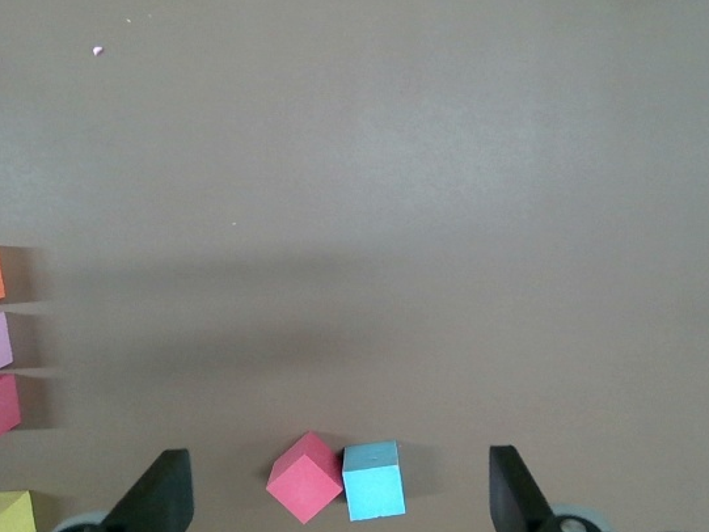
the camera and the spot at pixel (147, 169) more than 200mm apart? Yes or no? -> Yes.
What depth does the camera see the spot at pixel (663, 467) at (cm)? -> 59.7cm.
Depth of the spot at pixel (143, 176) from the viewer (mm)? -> 564mm.
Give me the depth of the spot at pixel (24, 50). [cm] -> 54.9cm.
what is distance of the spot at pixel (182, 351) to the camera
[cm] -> 58.8cm.
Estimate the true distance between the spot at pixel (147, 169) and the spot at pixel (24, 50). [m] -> 0.175m.
